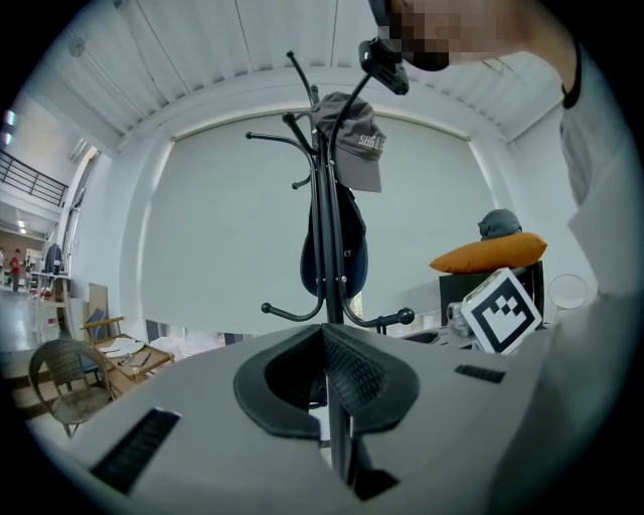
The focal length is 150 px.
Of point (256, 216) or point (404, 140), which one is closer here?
point (256, 216)

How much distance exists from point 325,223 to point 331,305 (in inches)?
5.96

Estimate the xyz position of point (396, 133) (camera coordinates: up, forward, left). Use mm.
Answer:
(1120, 1078, -688)

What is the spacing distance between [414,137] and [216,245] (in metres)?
1.89

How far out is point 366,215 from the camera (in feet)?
3.10

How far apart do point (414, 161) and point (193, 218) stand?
1773 millimetres

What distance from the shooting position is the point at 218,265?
84.1 cm

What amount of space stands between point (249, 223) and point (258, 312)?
1.784 ft

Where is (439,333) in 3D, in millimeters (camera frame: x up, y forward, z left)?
(-101, 154, -152)

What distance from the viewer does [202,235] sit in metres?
0.86

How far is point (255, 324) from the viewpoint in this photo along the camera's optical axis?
2.664ft

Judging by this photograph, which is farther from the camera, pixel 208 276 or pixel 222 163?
pixel 222 163

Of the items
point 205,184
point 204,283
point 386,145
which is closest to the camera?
point 204,283

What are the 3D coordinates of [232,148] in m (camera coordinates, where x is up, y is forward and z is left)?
(0.860, 0.962, 0.708)

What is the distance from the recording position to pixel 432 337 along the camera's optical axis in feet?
0.52

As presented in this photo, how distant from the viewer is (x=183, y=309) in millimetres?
781

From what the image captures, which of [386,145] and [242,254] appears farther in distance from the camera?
[386,145]

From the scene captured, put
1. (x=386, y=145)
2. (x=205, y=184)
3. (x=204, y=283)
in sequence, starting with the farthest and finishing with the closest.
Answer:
(x=386, y=145) → (x=205, y=184) → (x=204, y=283)

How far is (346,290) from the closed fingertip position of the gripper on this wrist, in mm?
176

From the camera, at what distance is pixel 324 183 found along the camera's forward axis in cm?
29.2

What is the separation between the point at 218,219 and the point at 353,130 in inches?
38.11

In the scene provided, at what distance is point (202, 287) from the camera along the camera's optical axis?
0.81 m

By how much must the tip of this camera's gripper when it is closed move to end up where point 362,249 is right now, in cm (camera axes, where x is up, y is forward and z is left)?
(6.5, 19.8, -7.7)

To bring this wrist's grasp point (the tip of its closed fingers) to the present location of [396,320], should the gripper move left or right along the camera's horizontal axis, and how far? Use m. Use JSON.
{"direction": "right", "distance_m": 0.083}

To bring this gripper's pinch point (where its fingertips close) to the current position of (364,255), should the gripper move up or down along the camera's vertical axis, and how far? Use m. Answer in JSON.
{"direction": "up", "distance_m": 0.053}

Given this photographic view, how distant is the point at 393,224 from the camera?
3.116 feet

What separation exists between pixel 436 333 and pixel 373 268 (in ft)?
2.50
